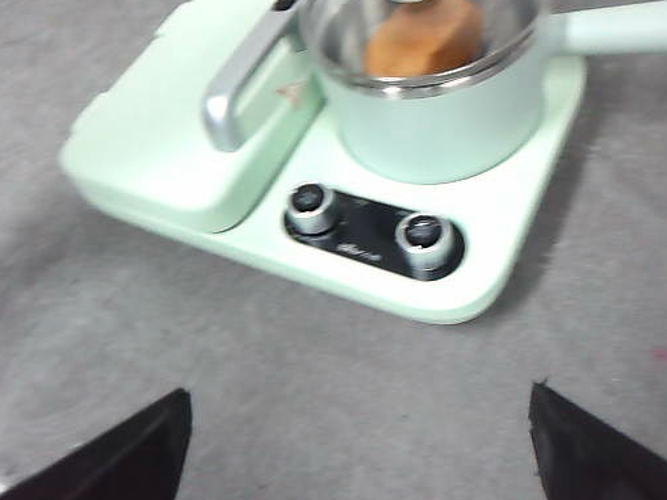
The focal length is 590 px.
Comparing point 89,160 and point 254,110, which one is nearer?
point 254,110

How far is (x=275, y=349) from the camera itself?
1.409 feet

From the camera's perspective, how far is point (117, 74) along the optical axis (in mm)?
670

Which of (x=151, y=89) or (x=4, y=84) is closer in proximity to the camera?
(x=151, y=89)

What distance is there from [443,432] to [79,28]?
2.154 feet

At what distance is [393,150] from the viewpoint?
38.9 cm

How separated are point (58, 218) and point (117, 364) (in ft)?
0.59

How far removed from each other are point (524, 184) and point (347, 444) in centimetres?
20.6

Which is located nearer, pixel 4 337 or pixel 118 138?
pixel 118 138

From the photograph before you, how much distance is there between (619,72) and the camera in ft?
1.62

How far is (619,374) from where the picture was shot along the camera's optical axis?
36.0 cm

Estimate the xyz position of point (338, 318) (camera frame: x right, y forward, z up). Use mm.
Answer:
(3, 431, -50)

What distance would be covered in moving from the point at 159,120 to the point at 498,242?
271 mm

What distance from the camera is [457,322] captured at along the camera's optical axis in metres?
0.37

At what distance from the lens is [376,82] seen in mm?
345

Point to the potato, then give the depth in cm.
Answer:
(420, 38), 37.0 cm

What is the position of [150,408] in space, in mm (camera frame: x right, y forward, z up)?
(-34, 111, -30)

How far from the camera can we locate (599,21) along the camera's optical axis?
0.36m
